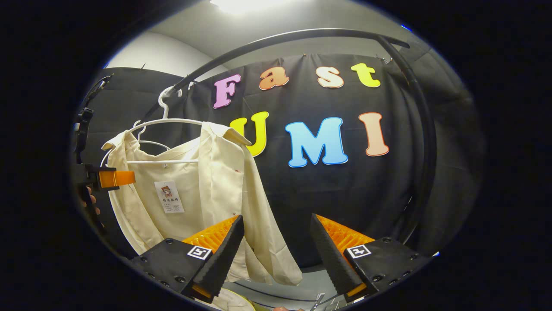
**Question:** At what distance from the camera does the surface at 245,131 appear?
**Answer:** roughly 86.7 cm

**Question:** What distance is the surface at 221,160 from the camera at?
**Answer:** roughly 23.2 cm

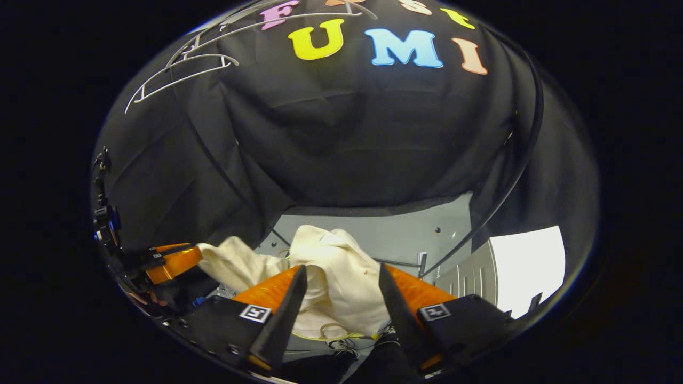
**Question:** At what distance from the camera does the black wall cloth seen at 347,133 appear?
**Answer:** roughly 83.0 cm

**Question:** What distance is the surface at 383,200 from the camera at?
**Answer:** roughly 123.6 cm

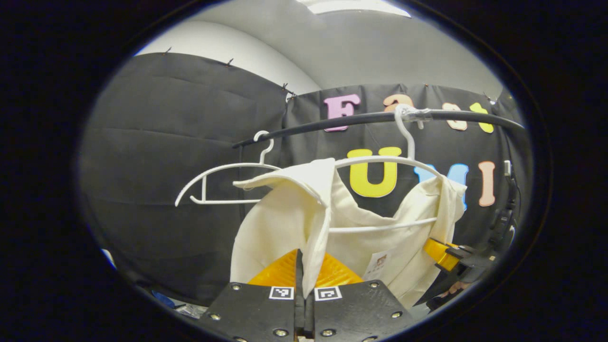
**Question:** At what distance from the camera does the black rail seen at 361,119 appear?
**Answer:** roughly 24.0 cm

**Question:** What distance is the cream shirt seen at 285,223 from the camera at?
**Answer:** roughly 16.1 cm

